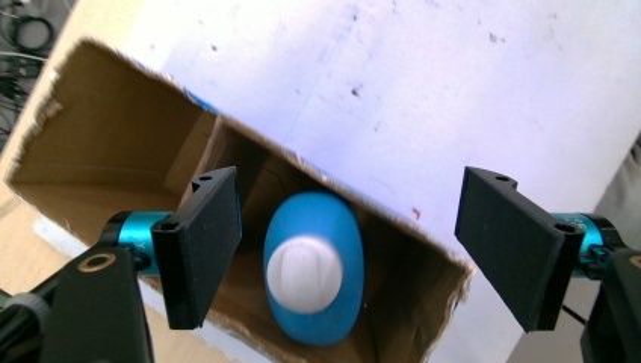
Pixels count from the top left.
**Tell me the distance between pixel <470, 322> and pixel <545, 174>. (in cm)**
16.3

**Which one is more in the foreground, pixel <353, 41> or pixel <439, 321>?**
pixel <439, 321>

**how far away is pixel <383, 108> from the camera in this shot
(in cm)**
32.9

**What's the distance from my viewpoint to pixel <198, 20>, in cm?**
34.4

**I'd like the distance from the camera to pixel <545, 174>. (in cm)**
31.8

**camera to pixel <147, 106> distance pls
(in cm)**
26.3

